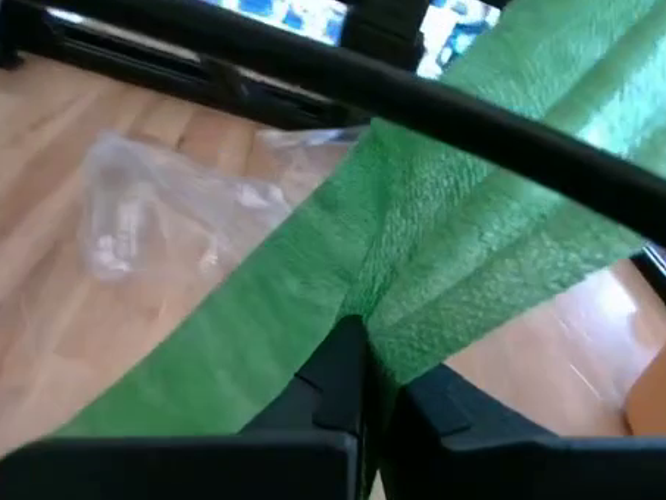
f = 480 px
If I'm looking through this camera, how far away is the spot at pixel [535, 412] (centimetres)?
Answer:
33.1 centimetres
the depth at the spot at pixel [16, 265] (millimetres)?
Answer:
278 millimetres
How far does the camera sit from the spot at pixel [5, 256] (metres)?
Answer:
0.281 metres
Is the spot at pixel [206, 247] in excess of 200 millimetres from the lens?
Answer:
yes
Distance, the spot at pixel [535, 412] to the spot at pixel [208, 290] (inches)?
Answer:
9.4 inches
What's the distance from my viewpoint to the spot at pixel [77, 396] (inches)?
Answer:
9.1 inches
